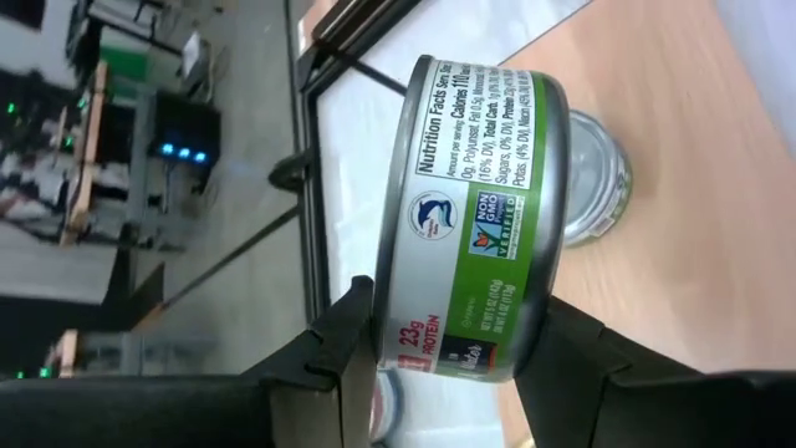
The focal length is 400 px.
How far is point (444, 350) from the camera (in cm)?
8.6
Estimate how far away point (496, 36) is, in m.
0.39
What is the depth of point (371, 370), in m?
0.08
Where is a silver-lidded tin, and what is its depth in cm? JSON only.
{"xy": [476, 184], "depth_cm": 7.8}
